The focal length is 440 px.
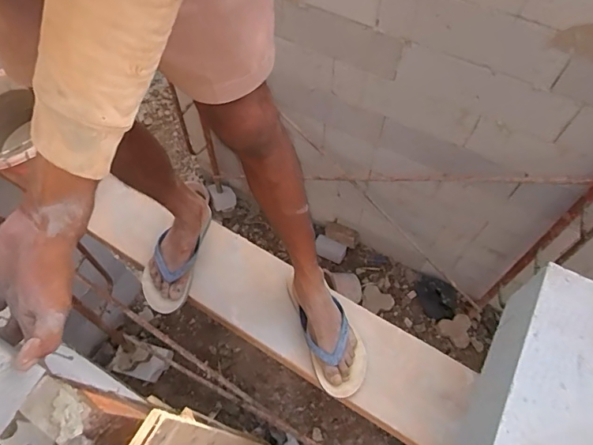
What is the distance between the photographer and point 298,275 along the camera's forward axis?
84.5 centimetres

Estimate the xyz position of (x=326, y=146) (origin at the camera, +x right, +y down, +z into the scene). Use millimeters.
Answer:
(144, -367, 2139)

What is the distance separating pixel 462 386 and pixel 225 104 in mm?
675

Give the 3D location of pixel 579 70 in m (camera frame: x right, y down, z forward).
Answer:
(0.797, -0.429, 1.269)

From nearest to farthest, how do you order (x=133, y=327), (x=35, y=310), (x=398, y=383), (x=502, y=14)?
(x=35, y=310)
(x=398, y=383)
(x=502, y=14)
(x=133, y=327)

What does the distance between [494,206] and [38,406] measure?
2033 millimetres

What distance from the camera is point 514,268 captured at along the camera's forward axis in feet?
6.659

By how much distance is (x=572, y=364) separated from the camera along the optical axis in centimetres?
69.6

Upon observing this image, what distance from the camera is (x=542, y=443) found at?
64.1 centimetres

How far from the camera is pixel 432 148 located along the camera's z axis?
180.3cm

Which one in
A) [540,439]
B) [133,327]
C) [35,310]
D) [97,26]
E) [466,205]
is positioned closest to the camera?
[97,26]

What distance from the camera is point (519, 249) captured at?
78.91 inches

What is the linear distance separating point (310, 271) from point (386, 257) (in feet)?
6.352

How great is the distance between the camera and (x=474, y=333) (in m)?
2.413

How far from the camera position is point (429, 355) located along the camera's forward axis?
88.3cm

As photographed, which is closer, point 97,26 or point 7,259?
point 97,26

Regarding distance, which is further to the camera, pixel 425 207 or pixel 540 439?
pixel 425 207

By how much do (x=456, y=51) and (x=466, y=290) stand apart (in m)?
1.244

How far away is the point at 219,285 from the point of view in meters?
0.967

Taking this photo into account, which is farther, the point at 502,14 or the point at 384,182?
the point at 384,182

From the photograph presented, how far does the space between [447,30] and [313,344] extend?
1122 mm

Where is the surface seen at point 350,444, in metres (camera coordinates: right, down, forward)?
(0.265, 1.098, 2.222)

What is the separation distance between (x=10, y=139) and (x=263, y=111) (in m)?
0.821
